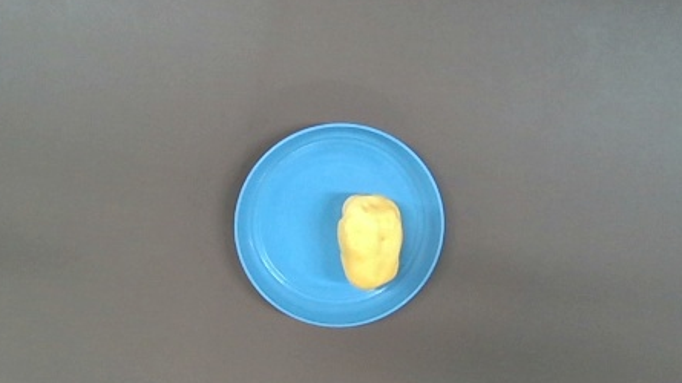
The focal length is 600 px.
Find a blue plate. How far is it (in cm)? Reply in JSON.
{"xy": [298, 187], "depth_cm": 56.8}
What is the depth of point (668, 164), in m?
0.564
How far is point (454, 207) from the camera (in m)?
0.576
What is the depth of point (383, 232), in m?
0.530
